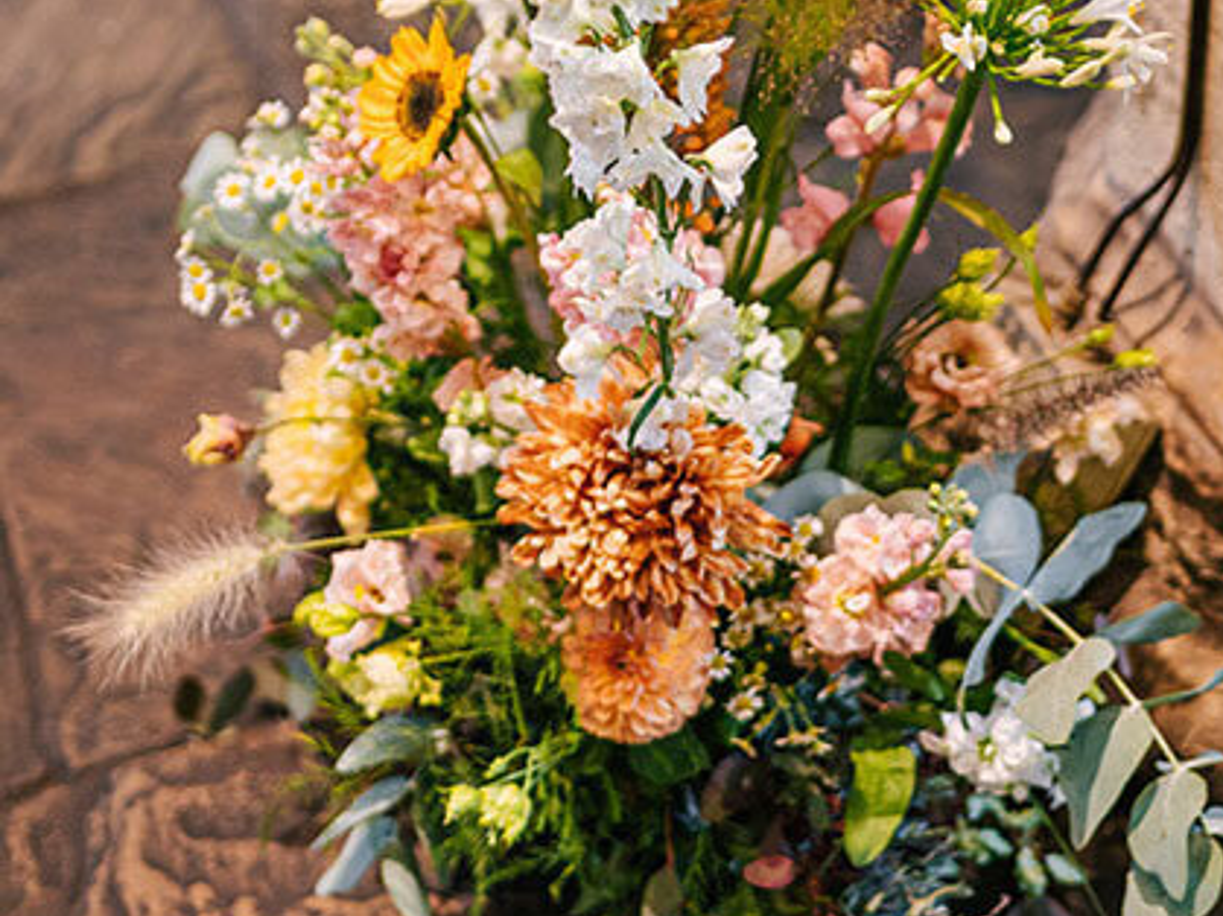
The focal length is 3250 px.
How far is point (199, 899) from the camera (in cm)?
173.3
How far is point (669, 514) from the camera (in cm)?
144.4
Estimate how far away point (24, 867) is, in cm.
176.2
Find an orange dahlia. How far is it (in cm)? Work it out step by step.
Position in the image: (634, 506)
Edges: (506, 459), (774, 546)
Apparent size = √((774 - 506)² + (546 - 459)²) = 282 px
Real size ≈ 12.5 cm
Depth = focal length × real size / apparent size = 3250 × 12.5 / 282 = 144.1 cm
